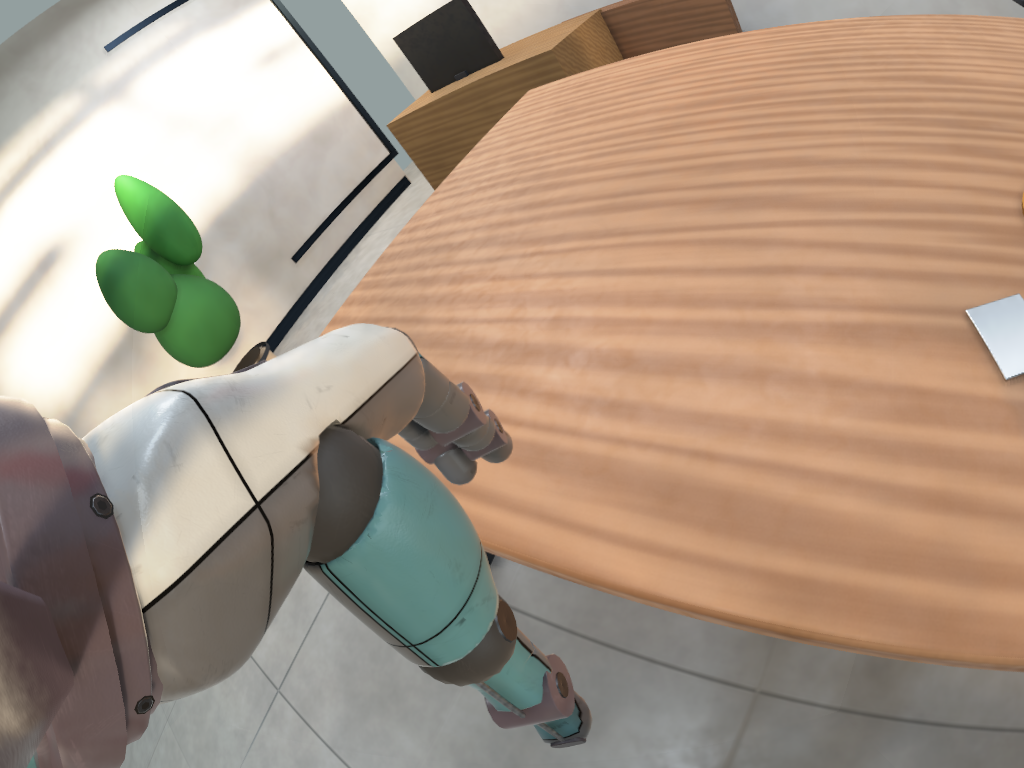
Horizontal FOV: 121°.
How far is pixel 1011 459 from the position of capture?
0.239 metres

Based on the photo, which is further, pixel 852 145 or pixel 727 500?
pixel 852 145

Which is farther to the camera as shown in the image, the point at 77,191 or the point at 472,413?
the point at 77,191

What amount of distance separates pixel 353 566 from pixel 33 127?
3839 mm

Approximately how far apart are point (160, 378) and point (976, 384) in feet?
12.077

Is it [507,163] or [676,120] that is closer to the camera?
[676,120]

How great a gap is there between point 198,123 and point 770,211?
12.256ft

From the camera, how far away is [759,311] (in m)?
0.473

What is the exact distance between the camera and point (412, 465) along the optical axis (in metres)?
0.103

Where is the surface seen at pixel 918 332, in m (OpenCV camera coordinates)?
(0.393, -0.050, 0.351)

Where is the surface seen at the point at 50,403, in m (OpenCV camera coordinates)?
(-2.912, 0.123, 2.064)

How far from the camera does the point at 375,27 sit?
3.620 meters

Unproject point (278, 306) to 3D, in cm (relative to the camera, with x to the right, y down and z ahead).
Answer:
(-177.6, -59.0, 335.8)

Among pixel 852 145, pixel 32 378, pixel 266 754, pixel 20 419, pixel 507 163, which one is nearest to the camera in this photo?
pixel 20 419

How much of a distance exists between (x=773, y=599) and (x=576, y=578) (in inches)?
6.95

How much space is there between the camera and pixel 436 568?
3.84 inches

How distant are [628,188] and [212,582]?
2.707 feet

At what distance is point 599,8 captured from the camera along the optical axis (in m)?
2.581

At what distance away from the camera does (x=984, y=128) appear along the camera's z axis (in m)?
0.412

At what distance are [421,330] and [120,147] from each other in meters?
3.237

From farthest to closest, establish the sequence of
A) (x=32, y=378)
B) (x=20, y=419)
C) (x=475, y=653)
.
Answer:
1. (x=32, y=378)
2. (x=475, y=653)
3. (x=20, y=419)

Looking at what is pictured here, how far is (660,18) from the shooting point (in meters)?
2.300

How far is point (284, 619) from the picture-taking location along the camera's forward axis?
1.586 metres
